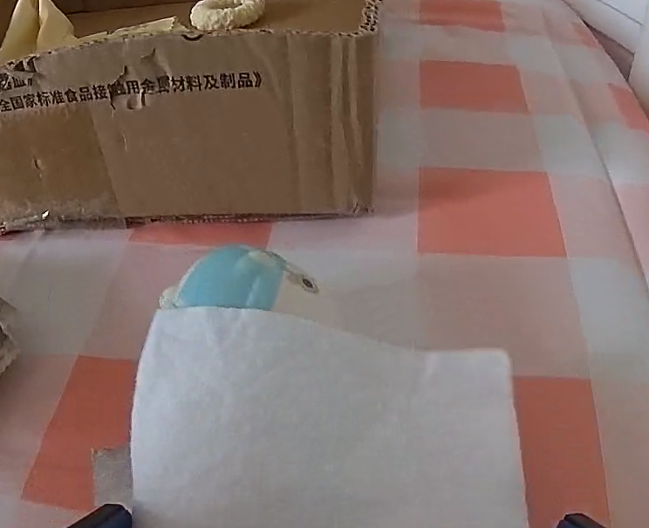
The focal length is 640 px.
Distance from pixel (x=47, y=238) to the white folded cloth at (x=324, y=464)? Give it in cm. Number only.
18.0
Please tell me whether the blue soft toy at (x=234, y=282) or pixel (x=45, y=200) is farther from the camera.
pixel (x=45, y=200)
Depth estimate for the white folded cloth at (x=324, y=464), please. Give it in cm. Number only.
12.4
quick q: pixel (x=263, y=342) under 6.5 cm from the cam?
No.
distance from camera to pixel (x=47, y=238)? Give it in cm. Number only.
25.3
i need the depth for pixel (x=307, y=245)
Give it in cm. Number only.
24.1
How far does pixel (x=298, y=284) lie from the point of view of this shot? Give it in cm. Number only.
16.9
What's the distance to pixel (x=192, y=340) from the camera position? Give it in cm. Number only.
14.1
